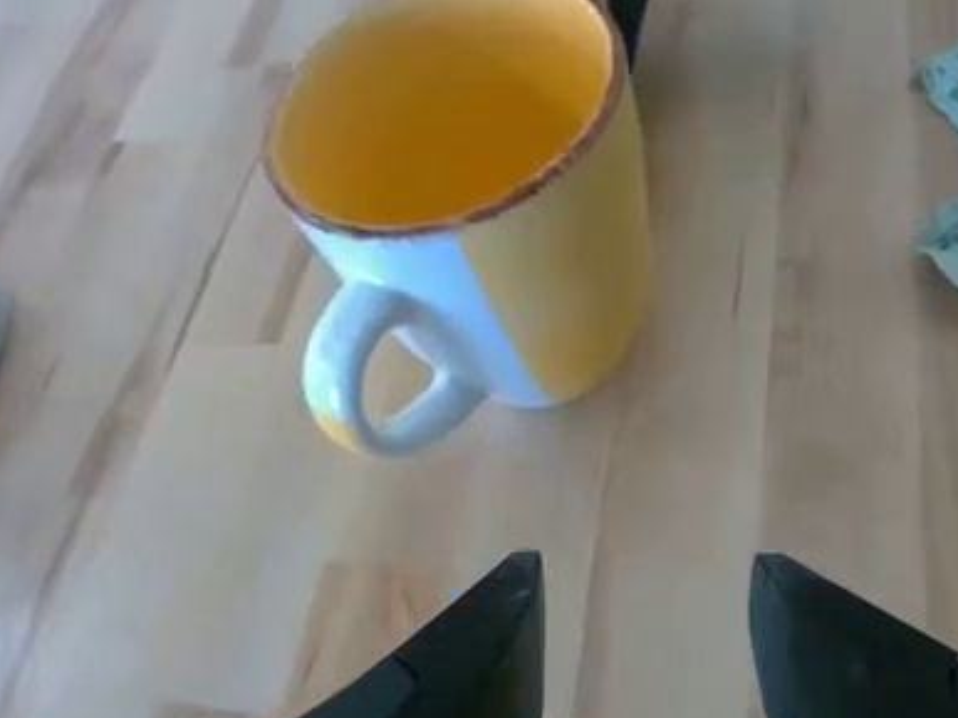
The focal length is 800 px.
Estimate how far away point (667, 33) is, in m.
0.325
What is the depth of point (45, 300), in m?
0.336
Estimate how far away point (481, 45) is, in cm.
20.9
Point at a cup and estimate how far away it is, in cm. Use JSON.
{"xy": [456, 169], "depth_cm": 23.0}
